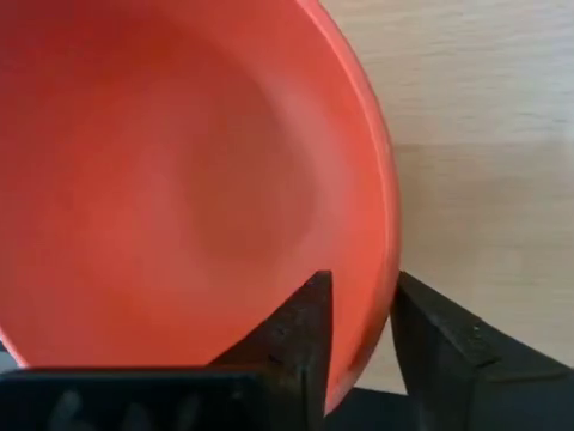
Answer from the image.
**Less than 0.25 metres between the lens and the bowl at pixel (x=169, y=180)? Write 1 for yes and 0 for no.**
1

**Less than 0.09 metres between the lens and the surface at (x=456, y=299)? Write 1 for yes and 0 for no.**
0

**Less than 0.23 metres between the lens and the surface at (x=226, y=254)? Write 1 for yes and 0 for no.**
1

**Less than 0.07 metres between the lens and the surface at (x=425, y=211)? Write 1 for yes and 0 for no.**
0

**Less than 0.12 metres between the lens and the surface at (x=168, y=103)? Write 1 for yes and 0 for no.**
0

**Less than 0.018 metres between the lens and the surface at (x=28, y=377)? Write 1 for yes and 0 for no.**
0

